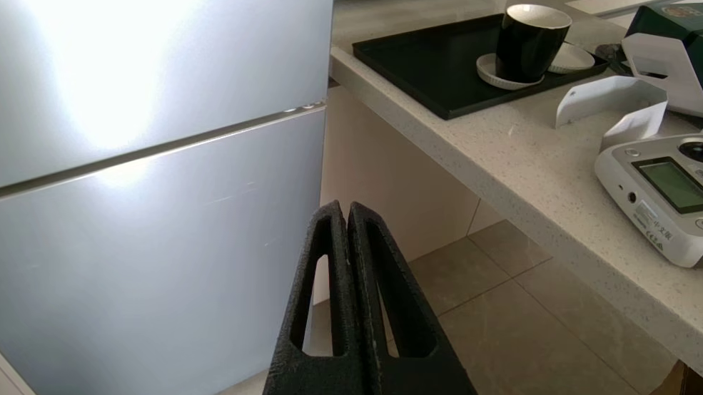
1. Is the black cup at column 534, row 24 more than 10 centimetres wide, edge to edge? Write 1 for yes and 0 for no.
0
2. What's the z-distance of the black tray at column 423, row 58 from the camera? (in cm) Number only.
75.9
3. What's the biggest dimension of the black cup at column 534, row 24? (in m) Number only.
0.116
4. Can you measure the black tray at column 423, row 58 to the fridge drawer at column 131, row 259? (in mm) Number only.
586
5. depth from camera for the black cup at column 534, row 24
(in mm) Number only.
668
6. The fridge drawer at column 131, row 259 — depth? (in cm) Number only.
76.3
